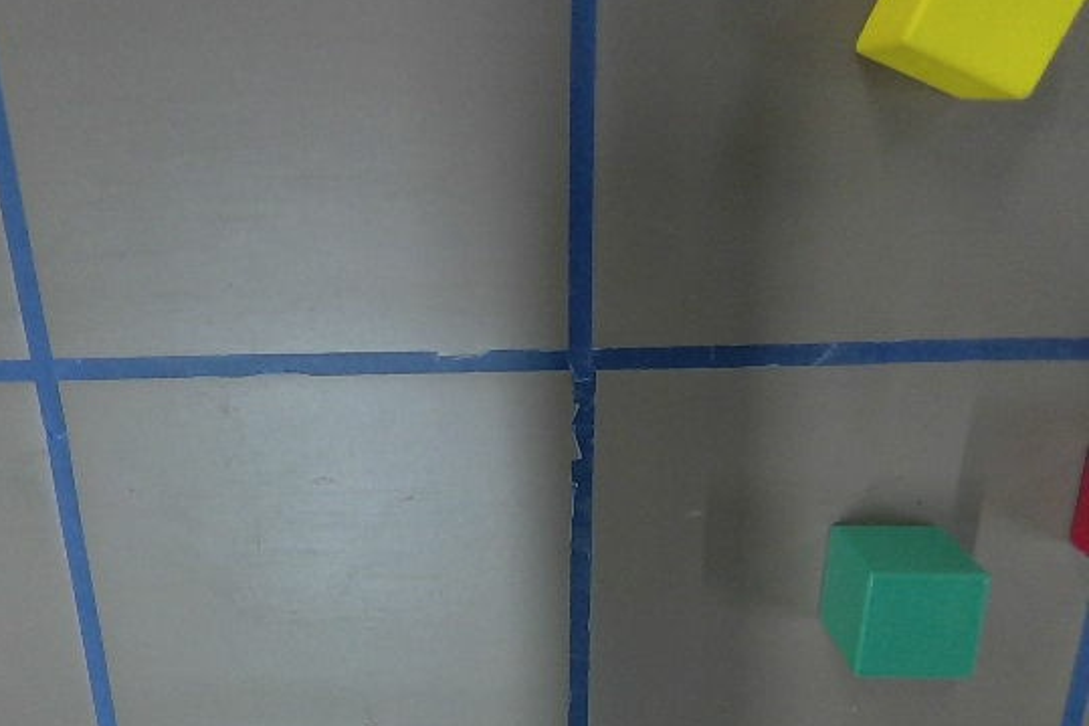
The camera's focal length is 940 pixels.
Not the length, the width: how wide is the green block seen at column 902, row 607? My estimate is 66 mm.
